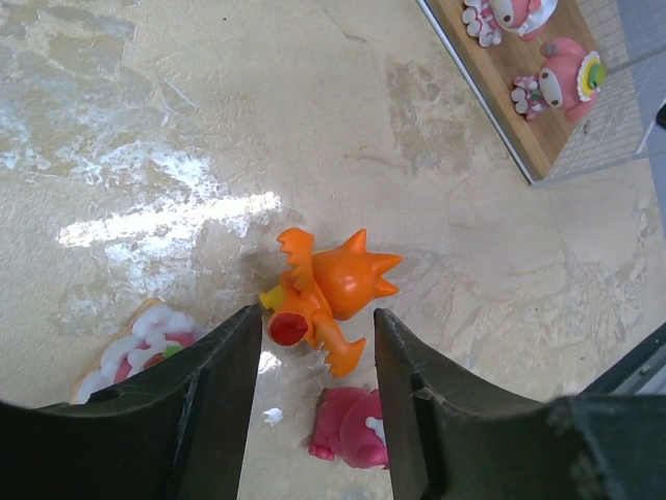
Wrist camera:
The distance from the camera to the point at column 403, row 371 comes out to 0.09 metres.
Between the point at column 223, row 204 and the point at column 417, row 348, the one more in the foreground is the point at column 417, row 348.
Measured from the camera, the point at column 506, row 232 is 0.32 metres away.
